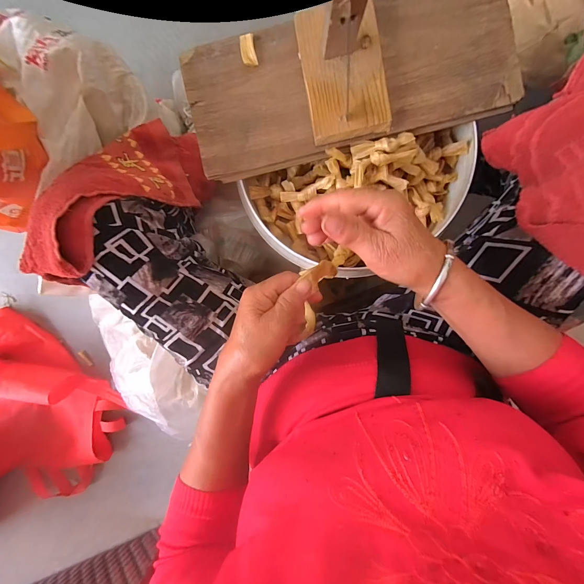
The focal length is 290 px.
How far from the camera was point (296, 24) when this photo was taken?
337 mm

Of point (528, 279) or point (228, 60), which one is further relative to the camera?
point (228, 60)

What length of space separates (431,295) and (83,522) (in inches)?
40.90

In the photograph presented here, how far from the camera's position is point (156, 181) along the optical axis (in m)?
0.402

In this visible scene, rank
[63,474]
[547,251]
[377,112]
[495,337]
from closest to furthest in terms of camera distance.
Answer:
[495,337]
[547,251]
[377,112]
[63,474]

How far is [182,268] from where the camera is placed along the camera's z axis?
0.381 meters

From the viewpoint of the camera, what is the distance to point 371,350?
1.034 feet

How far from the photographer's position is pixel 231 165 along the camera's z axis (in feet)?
1.194

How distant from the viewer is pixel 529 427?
0.698 feet

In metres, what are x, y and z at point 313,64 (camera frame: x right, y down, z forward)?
(0.024, -0.262, 0.336)

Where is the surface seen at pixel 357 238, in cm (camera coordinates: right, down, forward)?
(5.3, -4.3, 23.5)

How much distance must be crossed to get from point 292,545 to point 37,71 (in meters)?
0.560

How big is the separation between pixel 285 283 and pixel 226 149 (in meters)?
0.202

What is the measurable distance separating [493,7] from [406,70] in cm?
11.9

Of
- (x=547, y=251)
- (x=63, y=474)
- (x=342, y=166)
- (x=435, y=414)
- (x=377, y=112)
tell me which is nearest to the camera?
(x=435, y=414)

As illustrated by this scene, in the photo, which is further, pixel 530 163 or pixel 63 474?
pixel 63 474

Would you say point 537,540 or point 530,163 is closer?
point 537,540

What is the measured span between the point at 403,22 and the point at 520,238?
0.286 m

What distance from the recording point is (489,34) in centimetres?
33.8

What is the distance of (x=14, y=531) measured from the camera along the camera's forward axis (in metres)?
0.777

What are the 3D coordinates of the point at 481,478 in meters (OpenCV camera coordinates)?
(0.121, 0.119, 0.187)

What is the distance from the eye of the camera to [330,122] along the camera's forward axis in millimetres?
337

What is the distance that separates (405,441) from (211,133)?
38.9cm
